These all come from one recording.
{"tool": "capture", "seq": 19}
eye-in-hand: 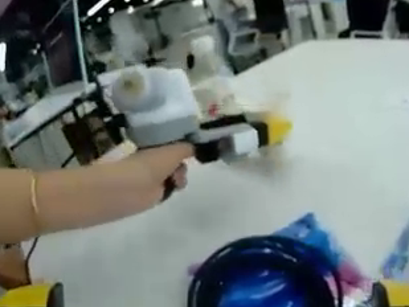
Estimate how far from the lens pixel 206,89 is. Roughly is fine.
38 centimeters

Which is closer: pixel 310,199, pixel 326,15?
pixel 310,199

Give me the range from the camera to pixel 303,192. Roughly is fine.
30 centimeters

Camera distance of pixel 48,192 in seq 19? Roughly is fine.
24 centimeters

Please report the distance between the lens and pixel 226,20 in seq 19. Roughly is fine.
323 centimeters

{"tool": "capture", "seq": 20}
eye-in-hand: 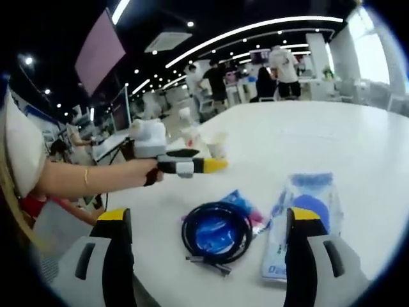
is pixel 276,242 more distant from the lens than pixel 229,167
no

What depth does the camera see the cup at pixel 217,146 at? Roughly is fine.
34 centimeters

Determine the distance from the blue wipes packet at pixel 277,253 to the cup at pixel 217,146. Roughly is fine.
27 centimeters

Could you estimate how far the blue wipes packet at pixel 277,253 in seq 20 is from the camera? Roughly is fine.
13 centimeters

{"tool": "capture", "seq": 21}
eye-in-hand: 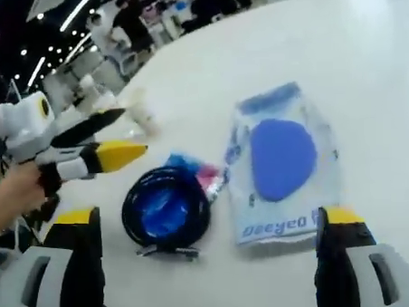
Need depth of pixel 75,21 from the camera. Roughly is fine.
325 centimeters

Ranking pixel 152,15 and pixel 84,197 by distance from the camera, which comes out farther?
pixel 152,15

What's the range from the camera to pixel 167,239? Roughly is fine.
18 centimeters

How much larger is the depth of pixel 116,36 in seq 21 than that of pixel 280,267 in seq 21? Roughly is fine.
267 centimeters

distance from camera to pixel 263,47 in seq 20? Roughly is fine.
391 centimeters

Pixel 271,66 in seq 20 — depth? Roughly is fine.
201 centimeters

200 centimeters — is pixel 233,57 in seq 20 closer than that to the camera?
no

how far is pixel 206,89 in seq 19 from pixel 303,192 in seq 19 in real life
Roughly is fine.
19 centimeters

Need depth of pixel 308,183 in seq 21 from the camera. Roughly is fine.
17 centimeters

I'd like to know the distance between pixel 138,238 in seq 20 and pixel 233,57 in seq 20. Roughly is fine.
583 centimeters

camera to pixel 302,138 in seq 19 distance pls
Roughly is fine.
40 centimeters

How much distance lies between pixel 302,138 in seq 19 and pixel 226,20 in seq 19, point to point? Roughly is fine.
328 centimeters

